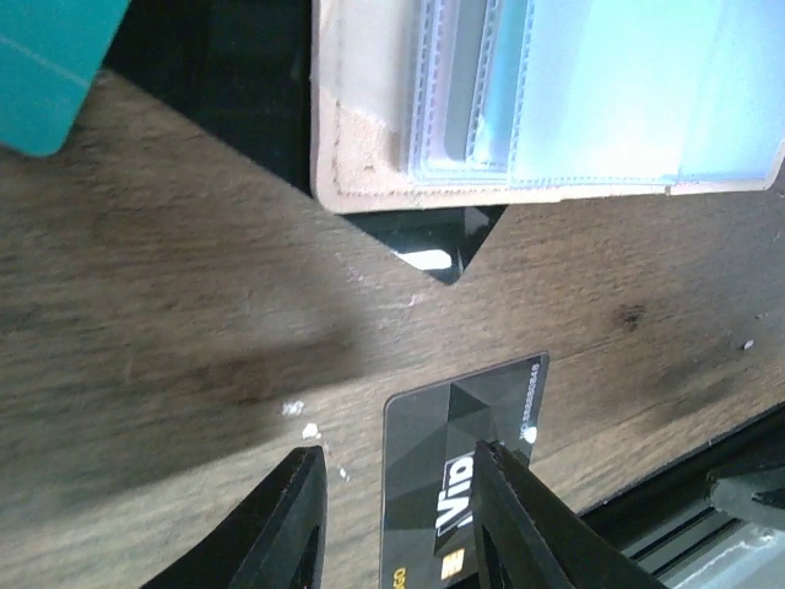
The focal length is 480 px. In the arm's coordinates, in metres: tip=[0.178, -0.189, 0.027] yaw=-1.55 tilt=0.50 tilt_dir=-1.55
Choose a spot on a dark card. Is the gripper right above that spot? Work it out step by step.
Dark card: pixel (434, 423)
Spot straight below the gripper: (355, 412)
Gap right in the picture ~ 0.023 m
Gap up in the picture ~ -0.012 m
Picture right, in the arm's axes = (cos(yaw), sin(yaw)) = (cos(-1.55), sin(-1.55)) = (0.021, -1.000)
Picture up, in the arm's axes = (-sin(yaw), cos(yaw)) = (1.000, 0.021)
Move = gap right * picture right + gap up * picture up = 0.023 * (0.021, -1.000) + (-0.012) * (1.000, 0.021) = (-0.012, -0.023) m
New position = tip + move = (0.178, -0.189) + (-0.012, -0.023) = (0.166, -0.212) m
Length of the move = sqrt((-0.012)**2 + (-0.023)**2) = 0.026 m
Lined up (within 0.02 m)? 0.026 >= 0.02, so no
